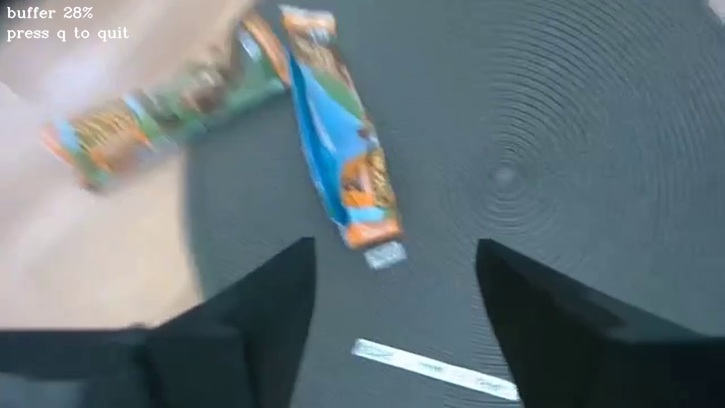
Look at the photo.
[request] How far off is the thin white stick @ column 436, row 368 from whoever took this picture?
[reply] About 20.7 cm.
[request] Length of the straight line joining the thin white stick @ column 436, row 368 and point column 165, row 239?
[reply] About 17.1 cm.
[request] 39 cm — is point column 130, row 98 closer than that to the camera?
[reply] Yes.
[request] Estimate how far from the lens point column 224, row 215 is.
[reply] About 20.8 cm.
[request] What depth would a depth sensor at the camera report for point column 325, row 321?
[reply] About 20.5 cm.
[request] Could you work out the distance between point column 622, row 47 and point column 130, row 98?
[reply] About 30.1 cm.
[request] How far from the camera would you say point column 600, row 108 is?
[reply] About 22.9 cm.
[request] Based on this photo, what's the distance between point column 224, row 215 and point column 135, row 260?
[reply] About 5.6 cm.
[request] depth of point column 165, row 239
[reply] About 20.7 cm.
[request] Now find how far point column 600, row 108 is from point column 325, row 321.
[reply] About 21.5 cm.
